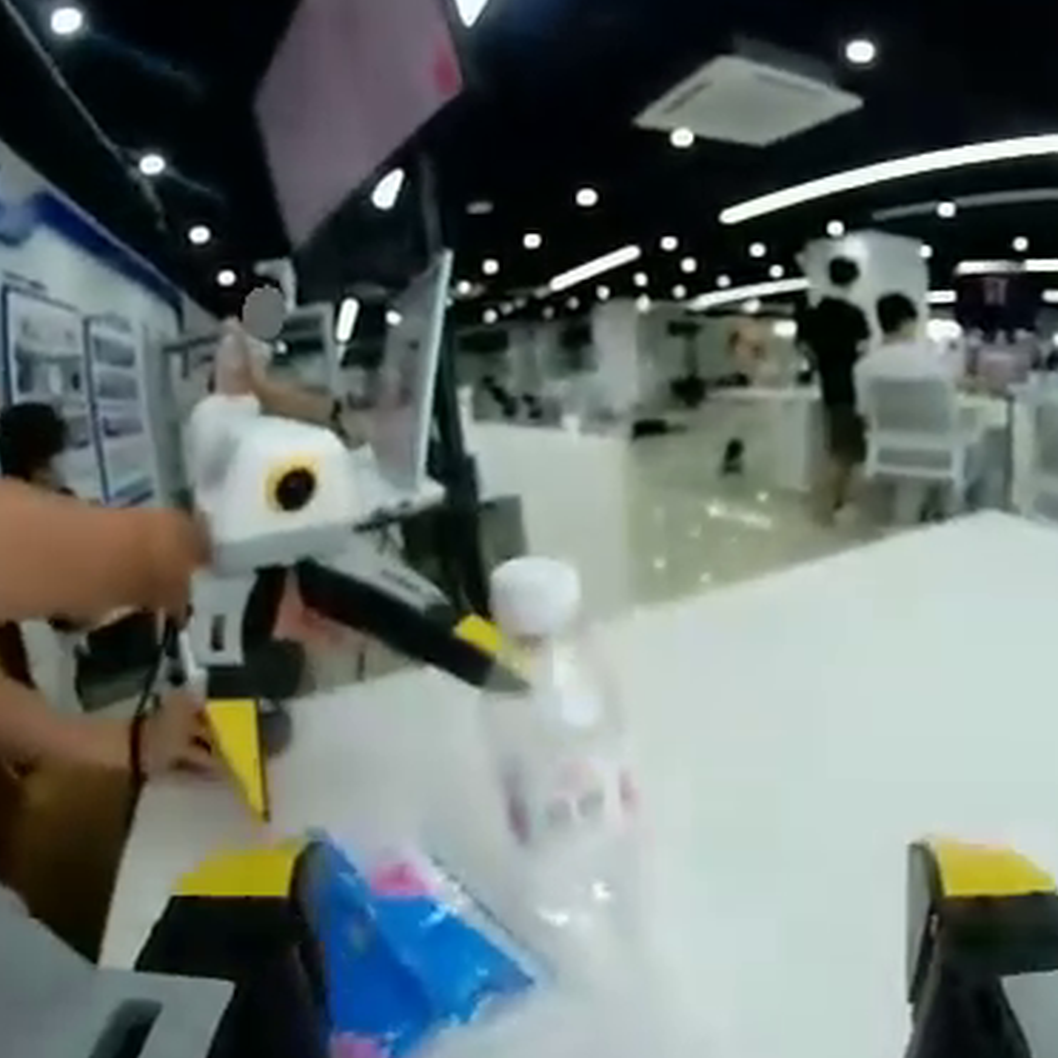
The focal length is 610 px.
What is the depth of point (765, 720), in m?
0.417
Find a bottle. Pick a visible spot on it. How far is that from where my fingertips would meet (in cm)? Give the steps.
Where the fingertips would meet: at (660, 833), depth ≈ 12.8 cm
Bottle: at (557, 728), depth ≈ 21.9 cm
Ahead = object depth - fingertip depth = 21.9 - 12.8 = 9.1 cm
Right of the fingertips ≈ -3.1 cm
Down from the fingertips ≈ -0.3 cm
Total distance = √(ahead² + right² + down²) = √(9.1² + (-3.1)² + (-0.3)²) = 9.6 cm
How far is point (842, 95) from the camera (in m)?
2.170
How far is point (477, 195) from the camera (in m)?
3.932
